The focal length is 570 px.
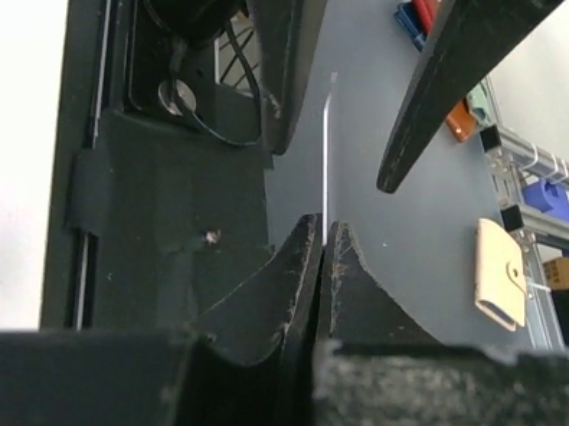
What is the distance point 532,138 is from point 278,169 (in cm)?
208.7

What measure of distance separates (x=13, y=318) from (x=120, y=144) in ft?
0.416

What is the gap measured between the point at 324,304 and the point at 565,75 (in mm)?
2467

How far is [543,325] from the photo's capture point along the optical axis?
672mm

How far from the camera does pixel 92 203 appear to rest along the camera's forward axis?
0.357 m

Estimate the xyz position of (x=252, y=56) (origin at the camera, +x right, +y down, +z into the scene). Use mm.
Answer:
(-27, -137, 491)

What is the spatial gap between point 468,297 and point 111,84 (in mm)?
405

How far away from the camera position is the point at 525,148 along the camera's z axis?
77.0 centimetres

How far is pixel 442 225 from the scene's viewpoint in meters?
0.603

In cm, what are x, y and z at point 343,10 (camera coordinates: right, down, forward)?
(6.6, -22.8, 62.1)

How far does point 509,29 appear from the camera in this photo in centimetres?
10.6

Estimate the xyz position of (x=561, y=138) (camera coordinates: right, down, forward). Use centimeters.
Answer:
(112.1, -29.8, 217.5)

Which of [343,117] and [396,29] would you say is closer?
[343,117]

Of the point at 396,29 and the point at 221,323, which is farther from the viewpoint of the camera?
the point at 396,29

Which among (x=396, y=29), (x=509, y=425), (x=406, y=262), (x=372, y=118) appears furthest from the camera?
(x=396, y=29)

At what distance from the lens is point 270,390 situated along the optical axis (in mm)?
53

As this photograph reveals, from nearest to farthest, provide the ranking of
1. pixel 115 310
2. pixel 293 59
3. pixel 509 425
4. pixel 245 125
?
1. pixel 509 425
2. pixel 293 59
3. pixel 115 310
4. pixel 245 125

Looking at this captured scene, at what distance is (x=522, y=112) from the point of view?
229.7cm

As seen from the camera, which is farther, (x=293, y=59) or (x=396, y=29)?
(x=396, y=29)

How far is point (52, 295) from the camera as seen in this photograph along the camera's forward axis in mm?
325

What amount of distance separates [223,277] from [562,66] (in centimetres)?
226.5

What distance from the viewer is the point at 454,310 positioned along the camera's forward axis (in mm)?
561

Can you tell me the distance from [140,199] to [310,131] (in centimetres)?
18.9
